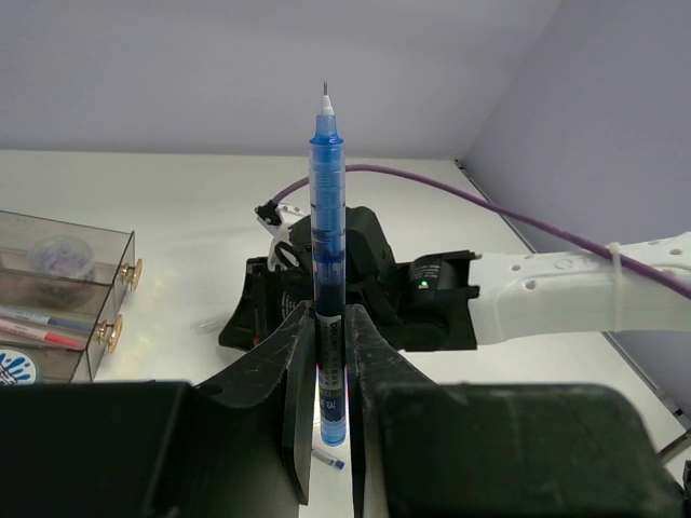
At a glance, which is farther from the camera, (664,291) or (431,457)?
(664,291)

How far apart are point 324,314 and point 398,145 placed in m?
0.879

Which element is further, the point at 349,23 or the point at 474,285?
the point at 349,23

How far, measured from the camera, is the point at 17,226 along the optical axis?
1.485 feet

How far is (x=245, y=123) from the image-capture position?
2.449 ft

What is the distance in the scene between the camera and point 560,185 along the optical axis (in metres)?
0.868

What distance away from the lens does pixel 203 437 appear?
43mm

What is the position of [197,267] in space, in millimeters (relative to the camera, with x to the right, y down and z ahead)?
(-202, 2, 562)

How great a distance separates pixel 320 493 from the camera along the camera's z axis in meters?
0.423

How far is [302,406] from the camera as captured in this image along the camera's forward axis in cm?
10.0

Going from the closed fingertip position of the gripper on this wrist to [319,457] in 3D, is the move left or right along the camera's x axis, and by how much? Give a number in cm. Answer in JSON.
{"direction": "left", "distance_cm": 2.6}

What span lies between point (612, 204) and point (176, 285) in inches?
30.28

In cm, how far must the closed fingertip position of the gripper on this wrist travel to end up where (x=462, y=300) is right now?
20.3

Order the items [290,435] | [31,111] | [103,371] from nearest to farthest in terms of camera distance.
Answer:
[290,435] < [103,371] < [31,111]

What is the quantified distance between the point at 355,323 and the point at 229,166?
672 millimetres

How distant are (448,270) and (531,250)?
59.7 centimetres

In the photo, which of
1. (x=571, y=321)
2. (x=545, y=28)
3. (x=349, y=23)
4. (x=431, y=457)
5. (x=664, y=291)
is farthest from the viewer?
(x=545, y=28)

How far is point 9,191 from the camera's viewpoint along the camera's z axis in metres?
0.542

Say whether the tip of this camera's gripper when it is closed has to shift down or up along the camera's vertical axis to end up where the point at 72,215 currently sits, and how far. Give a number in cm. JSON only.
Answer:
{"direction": "up", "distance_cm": 8.2}

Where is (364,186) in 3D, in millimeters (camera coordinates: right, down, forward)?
(31, -155, 827)

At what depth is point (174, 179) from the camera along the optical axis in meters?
0.662

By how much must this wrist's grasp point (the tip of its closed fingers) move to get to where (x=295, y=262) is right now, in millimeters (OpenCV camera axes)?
(-46, -19, 260)

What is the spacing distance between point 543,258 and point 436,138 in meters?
0.717

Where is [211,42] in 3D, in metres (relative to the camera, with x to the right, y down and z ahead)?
(-0.203, -0.329, 0.620)

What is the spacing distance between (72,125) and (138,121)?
0.091 meters

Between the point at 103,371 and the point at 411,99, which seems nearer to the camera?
the point at 103,371

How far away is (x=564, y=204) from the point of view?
2.841ft
